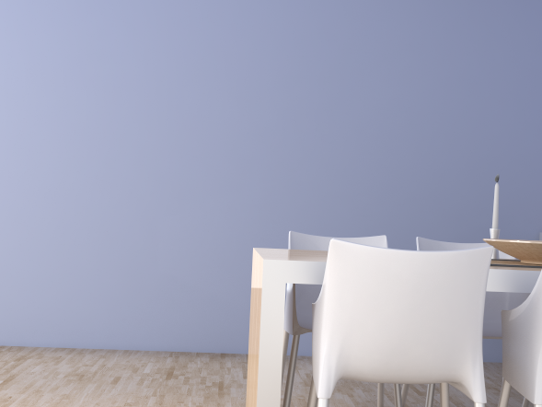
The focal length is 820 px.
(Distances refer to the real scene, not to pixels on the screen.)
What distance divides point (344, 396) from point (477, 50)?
2.47 m

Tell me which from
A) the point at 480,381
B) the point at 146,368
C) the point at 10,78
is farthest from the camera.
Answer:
the point at 10,78

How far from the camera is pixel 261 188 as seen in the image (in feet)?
16.7

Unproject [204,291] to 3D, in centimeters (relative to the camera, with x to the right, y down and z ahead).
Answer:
(-41, 55, 506)

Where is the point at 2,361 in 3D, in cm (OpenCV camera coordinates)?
(-147, 86, 447)

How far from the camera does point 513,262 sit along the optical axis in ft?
9.60

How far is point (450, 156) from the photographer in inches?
203

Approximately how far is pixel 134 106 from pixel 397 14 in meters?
1.74

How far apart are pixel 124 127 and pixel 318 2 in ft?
4.72

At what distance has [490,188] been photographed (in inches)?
203

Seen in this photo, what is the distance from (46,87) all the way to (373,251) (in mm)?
3460

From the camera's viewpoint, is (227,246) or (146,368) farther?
(227,246)

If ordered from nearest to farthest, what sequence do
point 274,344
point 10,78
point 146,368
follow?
point 274,344 < point 146,368 < point 10,78

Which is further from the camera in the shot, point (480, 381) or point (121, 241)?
point (121, 241)

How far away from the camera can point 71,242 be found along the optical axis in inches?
198

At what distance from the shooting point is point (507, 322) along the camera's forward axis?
97.0 inches

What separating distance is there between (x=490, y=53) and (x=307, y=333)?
2119mm

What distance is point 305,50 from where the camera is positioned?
5.12 meters

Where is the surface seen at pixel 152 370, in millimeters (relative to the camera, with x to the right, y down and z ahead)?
(-638, 899, 4387)

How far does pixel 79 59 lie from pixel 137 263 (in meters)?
1.30

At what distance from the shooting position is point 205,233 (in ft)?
16.6

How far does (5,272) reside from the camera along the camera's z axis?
16.4 ft
